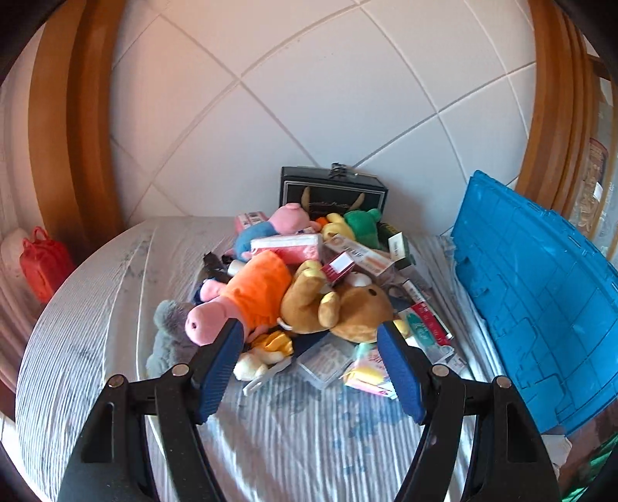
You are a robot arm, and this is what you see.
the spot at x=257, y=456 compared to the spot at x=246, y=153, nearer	The spot at x=257, y=456
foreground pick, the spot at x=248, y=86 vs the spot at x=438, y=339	The spot at x=438, y=339
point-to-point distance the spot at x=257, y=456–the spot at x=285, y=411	0.085 meters
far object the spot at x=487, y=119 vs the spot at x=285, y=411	The spot at x=487, y=119
